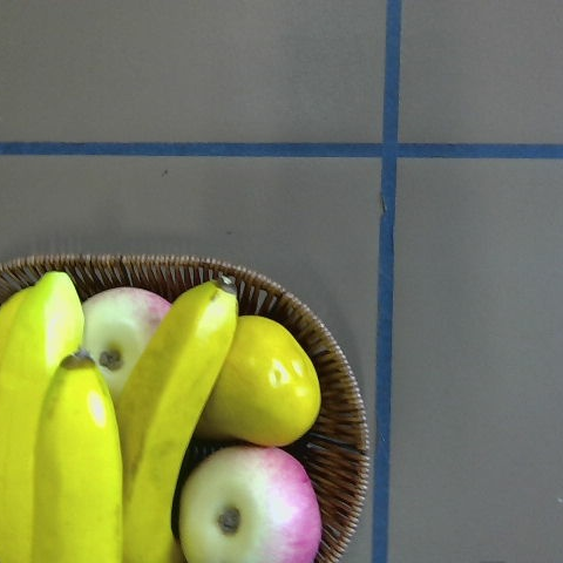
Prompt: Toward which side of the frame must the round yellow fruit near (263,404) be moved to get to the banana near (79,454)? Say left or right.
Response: Left.

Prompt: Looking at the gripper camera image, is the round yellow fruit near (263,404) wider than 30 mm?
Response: Yes.

